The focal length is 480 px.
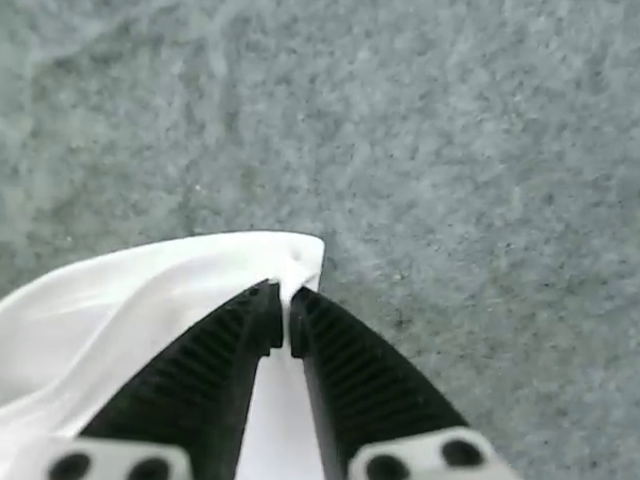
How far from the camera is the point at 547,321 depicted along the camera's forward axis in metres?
0.14

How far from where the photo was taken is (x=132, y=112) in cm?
11.0

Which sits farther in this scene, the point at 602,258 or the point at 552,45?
the point at 602,258

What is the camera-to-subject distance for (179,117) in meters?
0.11

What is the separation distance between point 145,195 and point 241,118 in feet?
0.10

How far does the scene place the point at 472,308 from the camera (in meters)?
0.13

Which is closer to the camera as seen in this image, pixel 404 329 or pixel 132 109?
pixel 132 109

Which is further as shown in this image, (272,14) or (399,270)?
(399,270)

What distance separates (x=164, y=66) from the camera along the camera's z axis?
10.7 centimetres

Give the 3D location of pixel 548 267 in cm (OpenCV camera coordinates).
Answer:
(6.1, 0.7, 13.1)

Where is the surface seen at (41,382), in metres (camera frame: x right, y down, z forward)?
(-0.073, 0.037, 0.127)

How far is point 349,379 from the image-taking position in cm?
9.9

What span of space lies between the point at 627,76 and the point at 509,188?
0.122ft

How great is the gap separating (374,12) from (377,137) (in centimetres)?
2.7

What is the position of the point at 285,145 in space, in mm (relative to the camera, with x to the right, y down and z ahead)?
(-8, -23, 115)

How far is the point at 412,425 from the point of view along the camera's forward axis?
8.8 cm

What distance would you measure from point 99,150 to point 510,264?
107 millimetres

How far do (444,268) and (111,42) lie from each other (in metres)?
0.10

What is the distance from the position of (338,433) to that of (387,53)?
0.08 m

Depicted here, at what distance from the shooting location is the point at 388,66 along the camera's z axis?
111 mm

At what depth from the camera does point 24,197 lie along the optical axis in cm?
11.6
